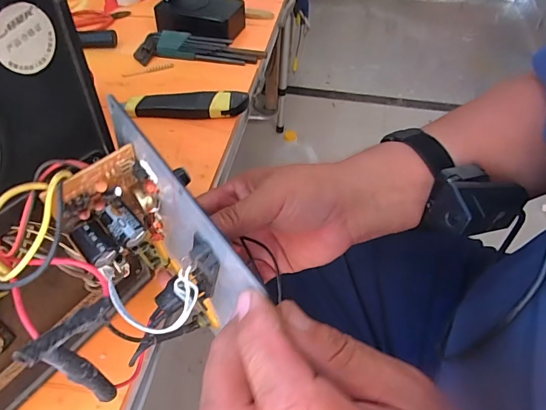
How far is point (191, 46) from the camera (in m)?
0.553
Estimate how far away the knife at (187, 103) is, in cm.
47.6
